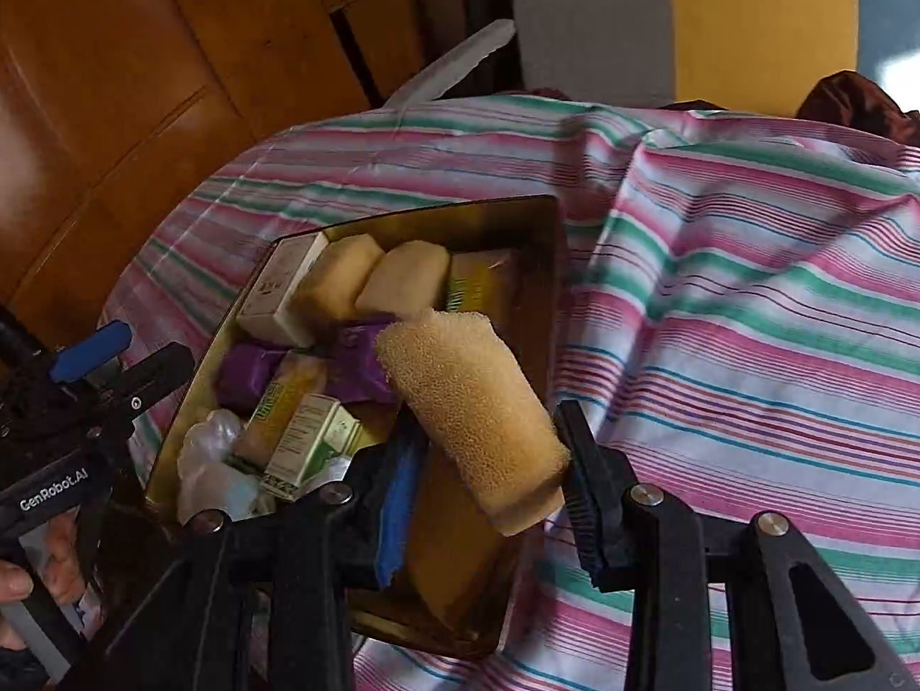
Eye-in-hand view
What's the grasp width for the sponge at column 461, row 380? Close to 2.7cm.
which is deeper the sponge at column 461, row 380 or the purple snack packet at column 355, row 377 The purple snack packet is deeper.
